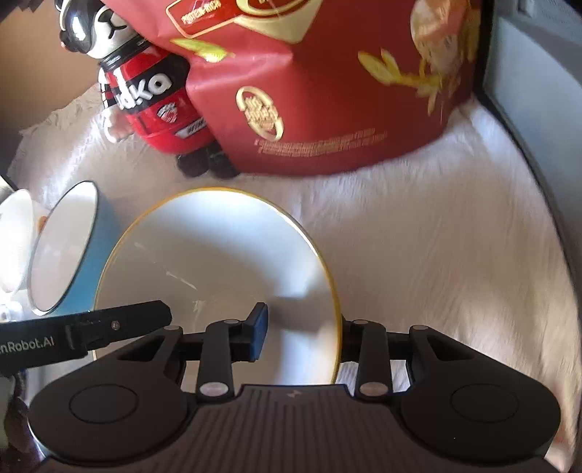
the spot at (203, 127) or the spot at (136, 94) farther away - The spot at (203, 127)
range to the spot at (365, 99) - 15 cm
dist the spot at (365, 99) to the spot at (203, 127) - 12 cm
the spot at (440, 39) depth from viewpoint - 13 cm
Distance (the spot at (468, 114), the spot at (136, 94)) - 28 cm
